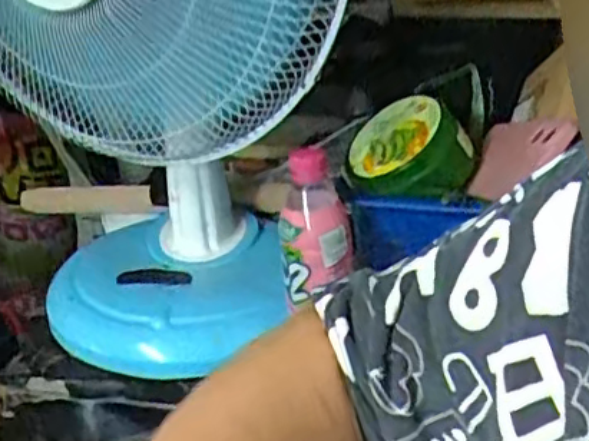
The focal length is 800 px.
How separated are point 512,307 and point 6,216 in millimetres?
1930

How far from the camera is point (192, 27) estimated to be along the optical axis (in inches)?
22.30

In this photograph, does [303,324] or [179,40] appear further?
[179,40]

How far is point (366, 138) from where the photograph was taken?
0.730 meters

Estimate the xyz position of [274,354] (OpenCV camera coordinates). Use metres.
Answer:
(-0.009, 0.062, 0.373)

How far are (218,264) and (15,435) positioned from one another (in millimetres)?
255

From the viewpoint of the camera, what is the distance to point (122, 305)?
75.8 cm

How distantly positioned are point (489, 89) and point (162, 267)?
378mm

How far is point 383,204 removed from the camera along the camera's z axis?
672mm

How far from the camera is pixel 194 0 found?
1.807 feet

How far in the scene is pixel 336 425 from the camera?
34.7 cm

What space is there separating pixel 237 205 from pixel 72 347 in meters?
0.273

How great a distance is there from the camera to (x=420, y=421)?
328 mm

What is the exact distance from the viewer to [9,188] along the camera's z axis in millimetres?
1990

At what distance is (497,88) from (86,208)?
522 millimetres

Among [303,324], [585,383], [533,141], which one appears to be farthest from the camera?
[533,141]

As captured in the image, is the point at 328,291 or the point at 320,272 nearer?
the point at 328,291

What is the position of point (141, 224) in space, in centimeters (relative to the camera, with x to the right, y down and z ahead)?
(-18.1, 0.4, 94.3)

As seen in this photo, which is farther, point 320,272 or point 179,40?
point 320,272

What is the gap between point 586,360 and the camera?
0.255m

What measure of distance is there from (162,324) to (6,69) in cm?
29.1

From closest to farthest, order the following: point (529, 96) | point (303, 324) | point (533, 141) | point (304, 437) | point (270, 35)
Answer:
point (304, 437), point (303, 324), point (270, 35), point (533, 141), point (529, 96)

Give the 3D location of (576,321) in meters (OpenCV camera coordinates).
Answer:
(0.090, 0.032, 0.257)
